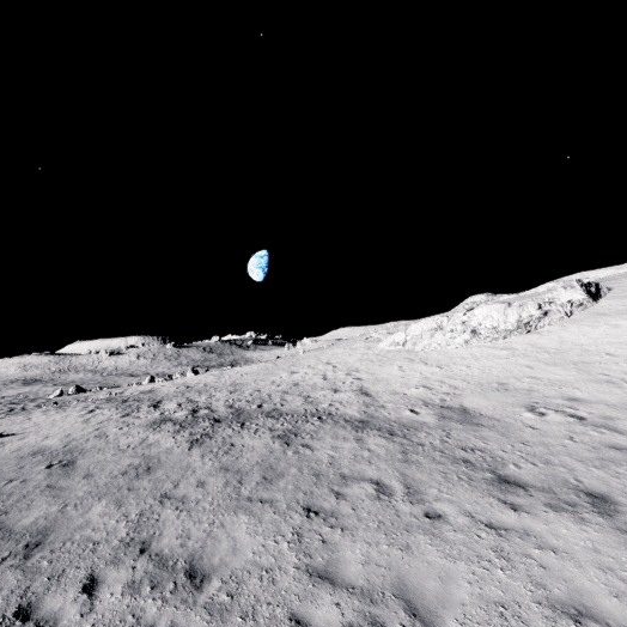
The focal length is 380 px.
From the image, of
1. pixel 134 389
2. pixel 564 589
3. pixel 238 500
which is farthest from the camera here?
pixel 134 389

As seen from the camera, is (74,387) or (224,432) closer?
(224,432)

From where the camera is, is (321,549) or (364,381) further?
(364,381)

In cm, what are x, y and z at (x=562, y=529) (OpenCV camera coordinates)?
(520, 455, 841)

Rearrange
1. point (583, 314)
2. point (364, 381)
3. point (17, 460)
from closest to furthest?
point (17, 460) < point (364, 381) < point (583, 314)

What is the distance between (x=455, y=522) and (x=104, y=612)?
7.17 metres

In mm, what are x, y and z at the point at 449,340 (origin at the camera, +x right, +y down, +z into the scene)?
(9439, 1944, 27474)

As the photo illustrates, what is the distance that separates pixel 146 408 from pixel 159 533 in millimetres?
16965

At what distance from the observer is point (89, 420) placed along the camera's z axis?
2141cm

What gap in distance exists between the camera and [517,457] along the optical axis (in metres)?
11.7

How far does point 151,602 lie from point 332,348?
3450cm

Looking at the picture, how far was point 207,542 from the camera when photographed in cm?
836

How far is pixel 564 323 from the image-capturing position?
2541 centimetres

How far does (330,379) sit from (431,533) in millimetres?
17654

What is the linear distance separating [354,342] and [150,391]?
2055 cm

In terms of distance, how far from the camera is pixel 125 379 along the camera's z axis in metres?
76.5

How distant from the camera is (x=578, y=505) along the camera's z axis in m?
9.23

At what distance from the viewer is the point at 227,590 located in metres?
6.98

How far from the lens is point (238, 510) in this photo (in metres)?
9.61

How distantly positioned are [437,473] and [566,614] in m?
4.80

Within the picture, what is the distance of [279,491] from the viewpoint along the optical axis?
1059cm

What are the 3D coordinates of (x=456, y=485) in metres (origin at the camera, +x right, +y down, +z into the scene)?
(3.74, 4.56, 10.41)

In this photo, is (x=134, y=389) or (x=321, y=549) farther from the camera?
(x=134, y=389)
